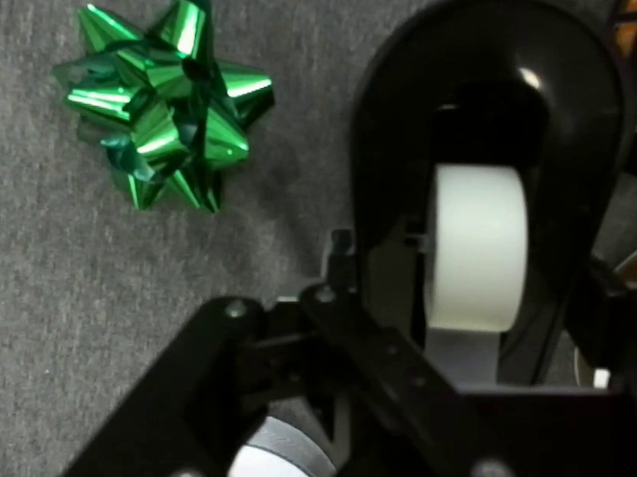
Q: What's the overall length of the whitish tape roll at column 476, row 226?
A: 0.040 m
